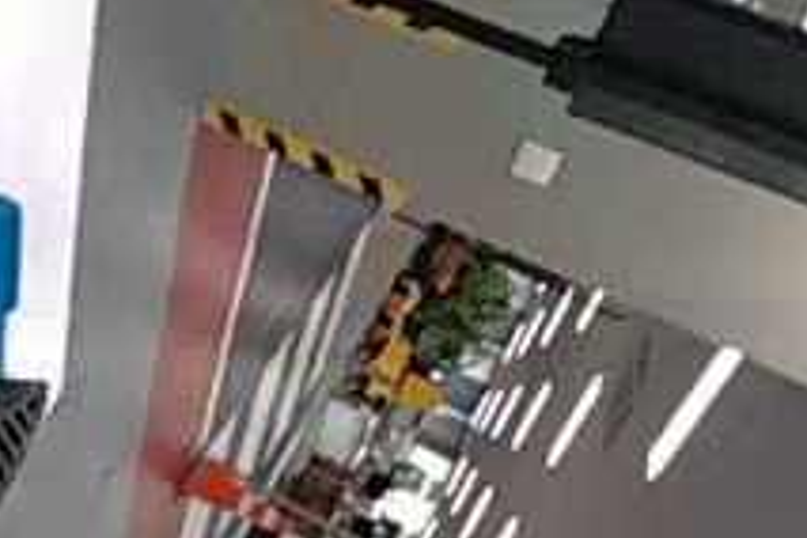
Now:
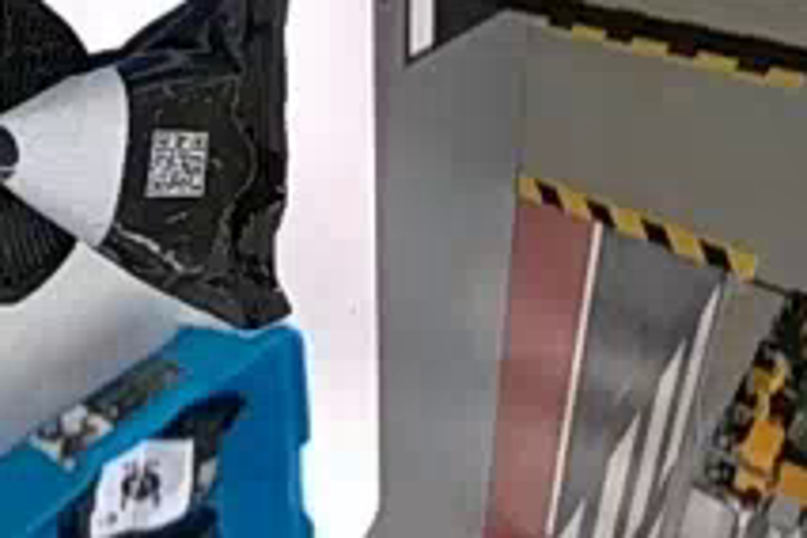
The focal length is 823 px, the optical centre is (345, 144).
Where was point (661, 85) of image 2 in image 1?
[339, 30]
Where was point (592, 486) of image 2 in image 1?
[246, 396]
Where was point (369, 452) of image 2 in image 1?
[58, 334]
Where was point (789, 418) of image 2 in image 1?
[416, 336]
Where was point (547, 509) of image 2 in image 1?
[203, 418]
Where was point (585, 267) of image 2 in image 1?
[256, 193]
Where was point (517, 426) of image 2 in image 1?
[181, 339]
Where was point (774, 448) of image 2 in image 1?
[401, 362]
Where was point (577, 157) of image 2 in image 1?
[260, 89]
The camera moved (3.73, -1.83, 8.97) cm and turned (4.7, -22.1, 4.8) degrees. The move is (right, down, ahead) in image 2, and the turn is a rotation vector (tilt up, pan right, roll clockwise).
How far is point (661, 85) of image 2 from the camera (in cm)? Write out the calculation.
Same point in image 1: (339, 30)
Lens distortion: small
Without the rotation = (339, 30) rotated by (-4.7, 22.1, -4.8) degrees = (663, 80)
Shift in y = 80 - 85 = -5 px, too small to triangulate
Depth ~ 240.4 cm
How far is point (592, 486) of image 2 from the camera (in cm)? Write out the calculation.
Same point in image 1: (246, 396)
Lens distortion: small
Without the rotation = (246, 396) rotated by (-4.7, 22.1, -4.8) degrees = (597, 477)
Shift in y = 477 - 486 = -9 px, too small to triangulate
Depth ~ 513.9 cm
